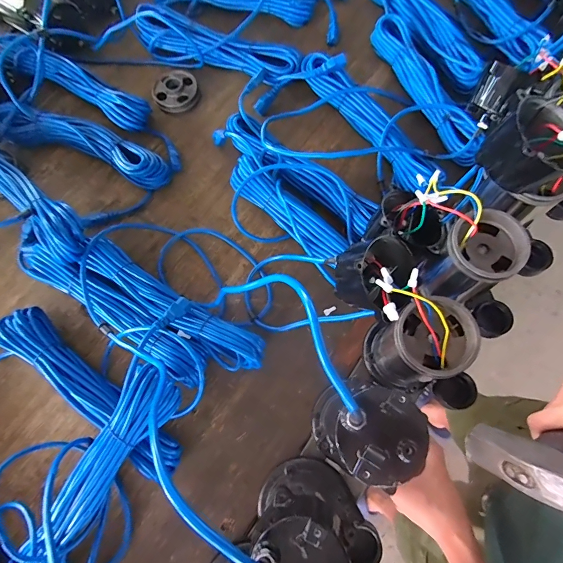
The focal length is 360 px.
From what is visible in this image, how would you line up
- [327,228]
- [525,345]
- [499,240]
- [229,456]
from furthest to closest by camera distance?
[525,345], [327,228], [229,456], [499,240]

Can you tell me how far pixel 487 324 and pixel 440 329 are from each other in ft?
0.889

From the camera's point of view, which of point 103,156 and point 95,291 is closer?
point 95,291

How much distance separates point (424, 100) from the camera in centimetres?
68.0

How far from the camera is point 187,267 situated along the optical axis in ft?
2.106

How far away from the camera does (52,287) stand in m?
0.630

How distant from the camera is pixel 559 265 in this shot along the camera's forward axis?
1500mm

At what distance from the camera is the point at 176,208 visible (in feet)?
2.255

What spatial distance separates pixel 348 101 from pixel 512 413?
2.068 feet

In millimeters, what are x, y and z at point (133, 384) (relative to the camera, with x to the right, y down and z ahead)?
(-202, 141, 500)

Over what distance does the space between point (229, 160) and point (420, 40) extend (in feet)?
1.472

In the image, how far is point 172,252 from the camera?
0.663 m

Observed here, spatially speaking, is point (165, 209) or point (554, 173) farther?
point (165, 209)

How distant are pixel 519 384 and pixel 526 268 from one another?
971 millimetres

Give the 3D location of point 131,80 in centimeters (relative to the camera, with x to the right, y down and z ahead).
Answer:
(-31.0, -41.5, 77.9)

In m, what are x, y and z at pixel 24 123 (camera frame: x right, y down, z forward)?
(-0.481, -0.294, 0.708)

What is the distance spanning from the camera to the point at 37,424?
57.7 cm

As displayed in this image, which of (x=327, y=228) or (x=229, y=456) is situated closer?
(x=229, y=456)

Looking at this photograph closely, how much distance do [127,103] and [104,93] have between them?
0.051 metres

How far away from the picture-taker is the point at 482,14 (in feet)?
2.483

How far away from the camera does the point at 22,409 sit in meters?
0.588

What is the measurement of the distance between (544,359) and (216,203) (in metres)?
1.328

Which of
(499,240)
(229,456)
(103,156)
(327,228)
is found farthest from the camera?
(103,156)
